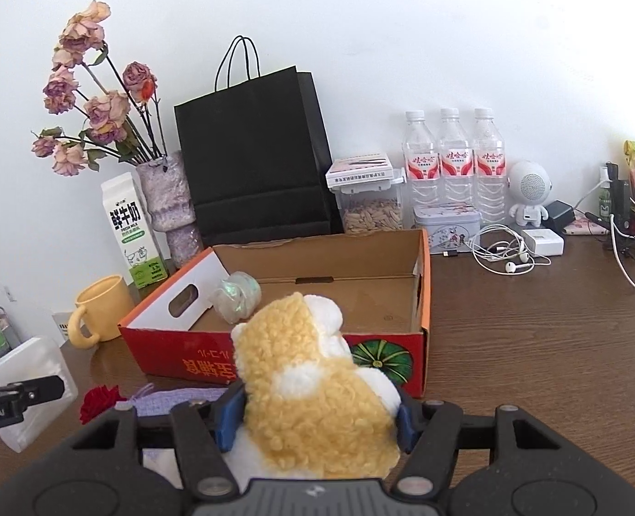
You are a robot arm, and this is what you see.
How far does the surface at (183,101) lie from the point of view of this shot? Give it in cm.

64.1 cm

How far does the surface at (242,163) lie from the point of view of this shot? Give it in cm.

56.6 cm

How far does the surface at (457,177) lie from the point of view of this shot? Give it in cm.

54.9 cm

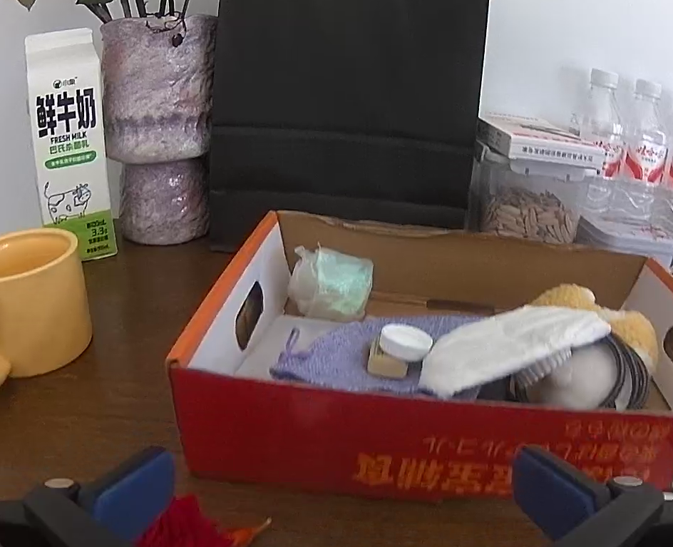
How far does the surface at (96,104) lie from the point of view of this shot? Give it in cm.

45.6 cm

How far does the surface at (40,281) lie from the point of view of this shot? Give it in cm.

30.8 cm

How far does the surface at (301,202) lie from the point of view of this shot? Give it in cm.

52.5 cm

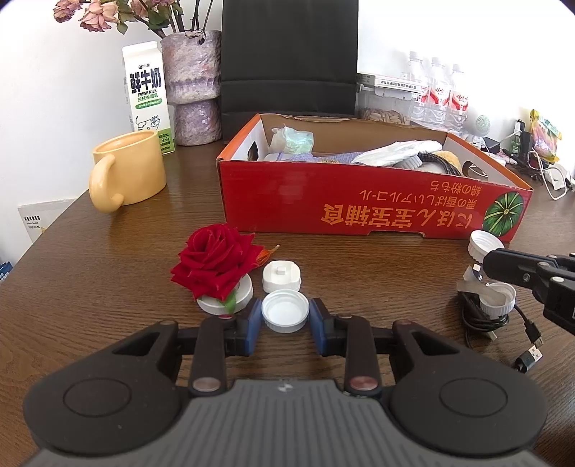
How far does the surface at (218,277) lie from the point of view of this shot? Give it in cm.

15.8 cm

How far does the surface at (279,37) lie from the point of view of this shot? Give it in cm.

38.8 cm

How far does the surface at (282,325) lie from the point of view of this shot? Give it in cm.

15.1 cm

